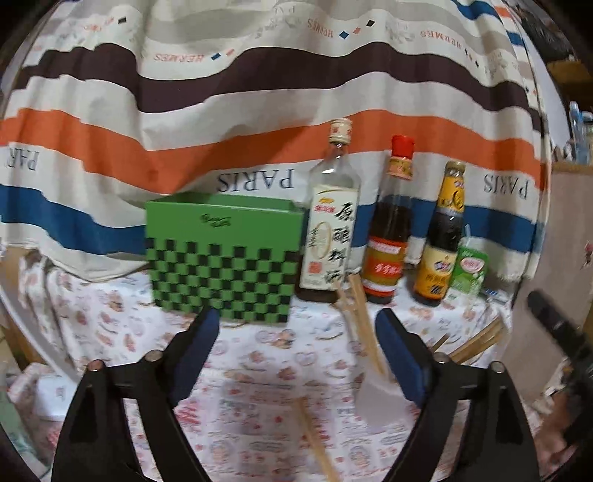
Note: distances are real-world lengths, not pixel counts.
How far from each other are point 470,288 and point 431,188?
0.660ft

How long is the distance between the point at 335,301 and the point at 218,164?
0.264 m

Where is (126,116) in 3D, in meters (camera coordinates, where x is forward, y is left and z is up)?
(0.203, 0.227, 0.176)

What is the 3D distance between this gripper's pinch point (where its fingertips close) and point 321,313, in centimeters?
17.7

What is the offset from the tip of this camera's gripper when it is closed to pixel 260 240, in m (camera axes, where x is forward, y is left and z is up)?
(0.098, 0.035, 0.042)

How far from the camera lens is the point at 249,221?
222mm

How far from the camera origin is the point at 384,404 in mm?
227

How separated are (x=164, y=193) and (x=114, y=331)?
0.808 ft

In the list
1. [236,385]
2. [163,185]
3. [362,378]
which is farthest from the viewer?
[362,378]

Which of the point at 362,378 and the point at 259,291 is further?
the point at 362,378

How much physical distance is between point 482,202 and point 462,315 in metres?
0.222

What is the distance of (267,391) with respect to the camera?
303 mm

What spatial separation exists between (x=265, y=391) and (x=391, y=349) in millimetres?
294

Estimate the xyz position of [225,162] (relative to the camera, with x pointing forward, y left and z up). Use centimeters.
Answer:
(30.5, 10.2, 12.5)

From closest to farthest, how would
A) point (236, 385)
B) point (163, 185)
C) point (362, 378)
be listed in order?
1. point (163, 185)
2. point (236, 385)
3. point (362, 378)

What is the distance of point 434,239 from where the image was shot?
0.316 metres

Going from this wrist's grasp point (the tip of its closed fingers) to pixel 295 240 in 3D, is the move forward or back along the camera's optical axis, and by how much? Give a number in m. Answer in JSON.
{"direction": "forward", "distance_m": 0.102}

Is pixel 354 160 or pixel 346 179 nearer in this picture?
pixel 346 179

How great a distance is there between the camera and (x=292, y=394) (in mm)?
304

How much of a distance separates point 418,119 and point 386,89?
74mm

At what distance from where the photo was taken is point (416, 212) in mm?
330

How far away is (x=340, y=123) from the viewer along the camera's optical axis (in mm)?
261

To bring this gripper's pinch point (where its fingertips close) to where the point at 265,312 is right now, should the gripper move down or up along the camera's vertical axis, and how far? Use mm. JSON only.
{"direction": "down", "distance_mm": 40}

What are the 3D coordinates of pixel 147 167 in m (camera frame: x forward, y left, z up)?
(0.255, 0.206, 0.112)

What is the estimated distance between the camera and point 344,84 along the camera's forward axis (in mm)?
290

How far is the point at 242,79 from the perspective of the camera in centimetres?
22.0
